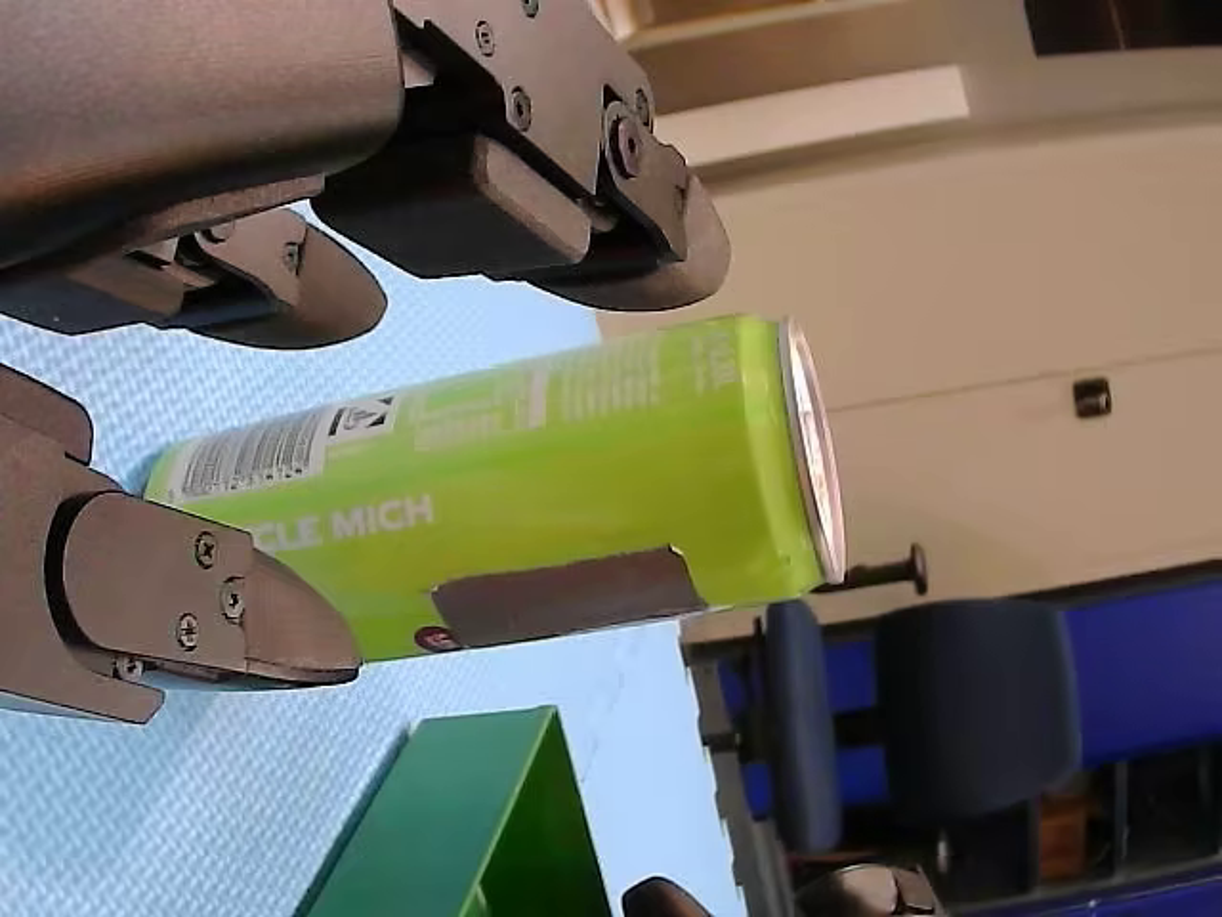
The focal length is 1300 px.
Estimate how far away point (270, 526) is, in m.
0.252
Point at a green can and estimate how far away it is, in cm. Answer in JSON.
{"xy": [646, 476], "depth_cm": 23.0}
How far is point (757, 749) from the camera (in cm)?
213.9
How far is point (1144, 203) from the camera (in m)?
2.179
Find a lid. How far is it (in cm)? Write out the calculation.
Location: (808, 419)
Edge pixels: (791, 320), (835, 580)
Span in pixels = √((835 - 791)² + (580 - 320)²) = 264 px
Actual span ≈ 5.0 cm
Distance from the camera = focal length × actual span / span in pixels = 1300 × 5.0 / 264 = 24.6 cm
